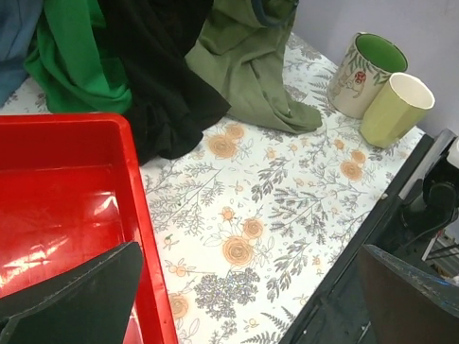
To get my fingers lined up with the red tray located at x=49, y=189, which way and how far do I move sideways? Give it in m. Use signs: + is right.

-0.239

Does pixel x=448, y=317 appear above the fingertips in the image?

no

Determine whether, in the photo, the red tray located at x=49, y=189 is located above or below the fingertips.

above

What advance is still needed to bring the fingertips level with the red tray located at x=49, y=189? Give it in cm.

21.2

